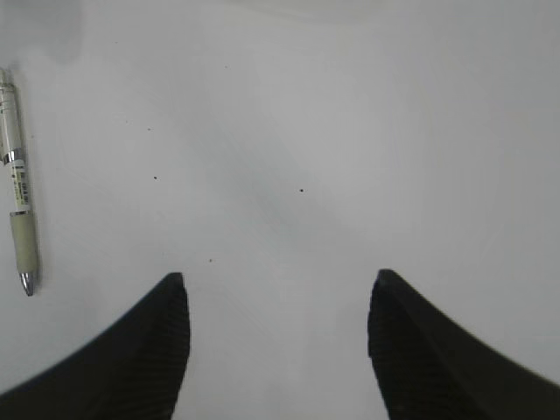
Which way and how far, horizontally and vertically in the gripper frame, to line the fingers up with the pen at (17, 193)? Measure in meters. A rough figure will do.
left 0.17, down 0.04
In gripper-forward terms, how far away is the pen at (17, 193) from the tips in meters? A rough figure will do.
0.16
